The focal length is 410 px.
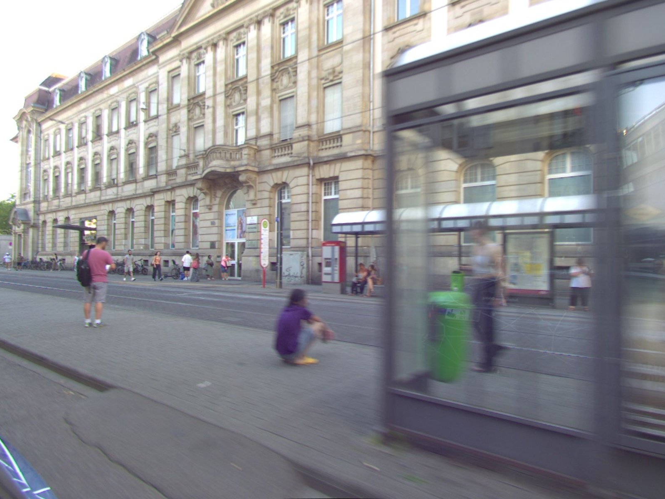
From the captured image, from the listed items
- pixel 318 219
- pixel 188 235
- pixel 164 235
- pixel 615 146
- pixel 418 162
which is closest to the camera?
pixel 615 146

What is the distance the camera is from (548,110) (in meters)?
2.33

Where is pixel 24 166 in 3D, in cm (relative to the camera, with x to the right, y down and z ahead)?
(-3845, -1013, 5213)

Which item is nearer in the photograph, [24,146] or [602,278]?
[602,278]

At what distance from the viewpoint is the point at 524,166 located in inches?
630

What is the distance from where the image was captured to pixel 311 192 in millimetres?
21870

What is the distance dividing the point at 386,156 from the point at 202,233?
85.8ft

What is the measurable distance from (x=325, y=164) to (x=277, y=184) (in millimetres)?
3312

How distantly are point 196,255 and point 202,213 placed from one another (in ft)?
16.2

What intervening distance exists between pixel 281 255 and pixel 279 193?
5827 millimetres

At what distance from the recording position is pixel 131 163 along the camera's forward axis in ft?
119

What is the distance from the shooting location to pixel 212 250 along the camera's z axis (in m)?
26.8

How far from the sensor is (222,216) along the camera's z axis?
87.6ft

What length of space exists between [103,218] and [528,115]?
4259cm

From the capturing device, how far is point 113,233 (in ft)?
127

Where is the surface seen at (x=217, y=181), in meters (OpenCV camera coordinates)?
(-7.32, -4.21, 26.41)

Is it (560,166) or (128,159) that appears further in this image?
(128,159)

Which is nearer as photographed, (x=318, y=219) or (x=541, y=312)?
(x=541, y=312)

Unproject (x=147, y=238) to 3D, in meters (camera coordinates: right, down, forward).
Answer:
(-15.23, -0.91, 34.29)

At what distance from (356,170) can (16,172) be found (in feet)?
172

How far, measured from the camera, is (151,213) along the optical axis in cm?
3438

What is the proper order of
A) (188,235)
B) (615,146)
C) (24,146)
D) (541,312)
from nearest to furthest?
1. (615,146)
2. (541,312)
3. (188,235)
4. (24,146)

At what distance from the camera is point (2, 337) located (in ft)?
23.3
